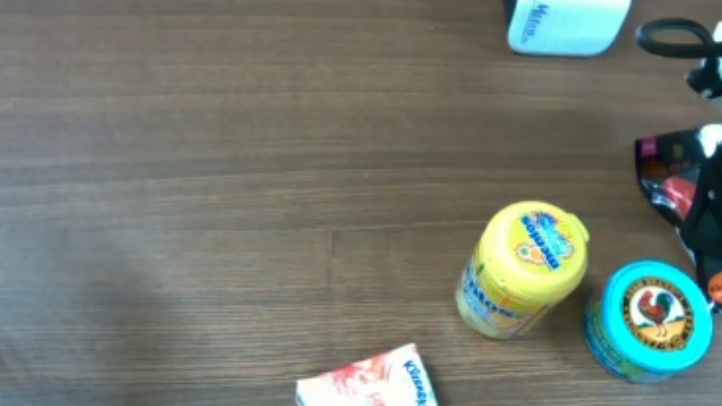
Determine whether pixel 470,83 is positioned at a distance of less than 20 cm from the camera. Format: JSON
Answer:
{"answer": false}
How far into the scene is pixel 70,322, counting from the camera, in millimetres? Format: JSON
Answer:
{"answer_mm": 383}
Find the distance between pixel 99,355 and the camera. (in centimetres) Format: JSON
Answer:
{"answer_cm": 37.5}
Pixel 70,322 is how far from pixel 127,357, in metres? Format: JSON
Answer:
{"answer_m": 0.041}
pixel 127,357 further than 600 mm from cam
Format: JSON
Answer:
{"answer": false}
